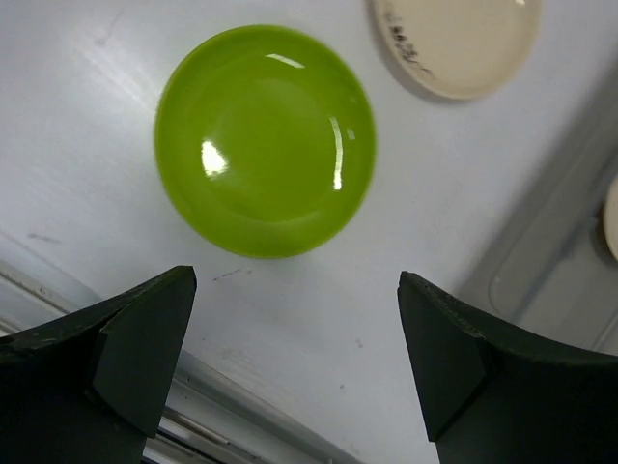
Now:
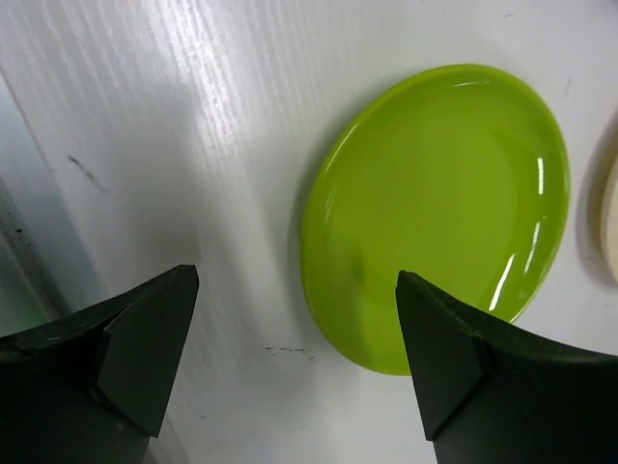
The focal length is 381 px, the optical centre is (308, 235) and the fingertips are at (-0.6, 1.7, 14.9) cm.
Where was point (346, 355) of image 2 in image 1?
[275, 257]
